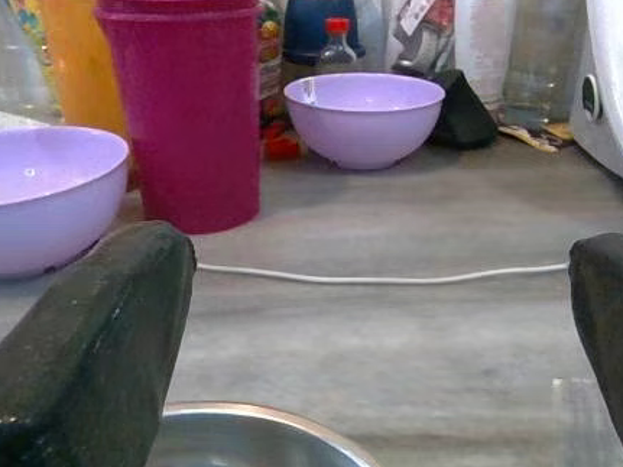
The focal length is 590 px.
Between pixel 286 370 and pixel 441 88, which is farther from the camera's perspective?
pixel 441 88

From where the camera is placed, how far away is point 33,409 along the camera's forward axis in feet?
0.187

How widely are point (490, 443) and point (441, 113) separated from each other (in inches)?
14.90

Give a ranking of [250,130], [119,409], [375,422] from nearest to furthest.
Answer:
[119,409], [375,422], [250,130]

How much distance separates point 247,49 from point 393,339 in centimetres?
20.4

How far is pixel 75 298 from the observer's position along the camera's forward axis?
7.0 cm

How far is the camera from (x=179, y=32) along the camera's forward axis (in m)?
0.346

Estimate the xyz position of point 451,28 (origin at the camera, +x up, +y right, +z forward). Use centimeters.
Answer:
(20.5, 14.1, 57.4)

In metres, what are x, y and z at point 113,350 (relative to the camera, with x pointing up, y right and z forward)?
(-0.013, -0.023, 0.068)

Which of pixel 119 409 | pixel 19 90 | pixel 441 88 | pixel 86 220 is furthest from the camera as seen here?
pixel 19 90

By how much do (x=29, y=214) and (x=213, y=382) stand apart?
0.136m

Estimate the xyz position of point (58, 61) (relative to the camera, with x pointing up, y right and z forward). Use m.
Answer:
(0.127, -0.186, 0.438)

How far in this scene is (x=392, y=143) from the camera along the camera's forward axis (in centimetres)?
48.3

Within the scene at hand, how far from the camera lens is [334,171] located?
514mm

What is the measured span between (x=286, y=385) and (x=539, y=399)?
11.4cm

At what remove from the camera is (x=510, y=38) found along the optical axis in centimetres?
57.6

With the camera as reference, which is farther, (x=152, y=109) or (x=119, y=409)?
(x=152, y=109)

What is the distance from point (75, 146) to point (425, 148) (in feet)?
1.034

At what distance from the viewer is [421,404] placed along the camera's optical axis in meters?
0.255

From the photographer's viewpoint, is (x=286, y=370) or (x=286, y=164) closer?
(x=286, y=370)

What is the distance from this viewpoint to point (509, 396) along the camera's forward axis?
0.845 ft

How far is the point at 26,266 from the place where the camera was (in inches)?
13.42

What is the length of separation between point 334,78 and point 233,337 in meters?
0.339
